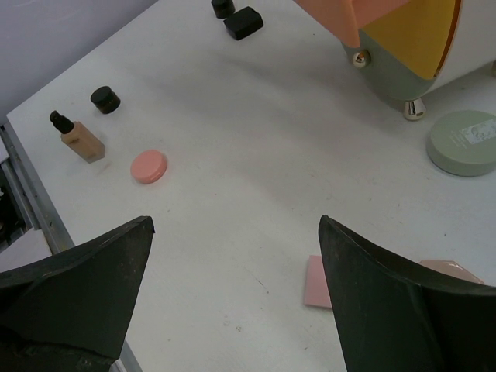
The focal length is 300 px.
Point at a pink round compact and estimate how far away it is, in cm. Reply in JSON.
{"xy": [149, 167], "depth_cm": 46.6}
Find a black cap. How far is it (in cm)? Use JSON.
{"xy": [60, 122], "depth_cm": 46.7}
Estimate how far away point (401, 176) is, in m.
0.357
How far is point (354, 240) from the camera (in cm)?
11.1
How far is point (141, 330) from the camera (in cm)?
35.0
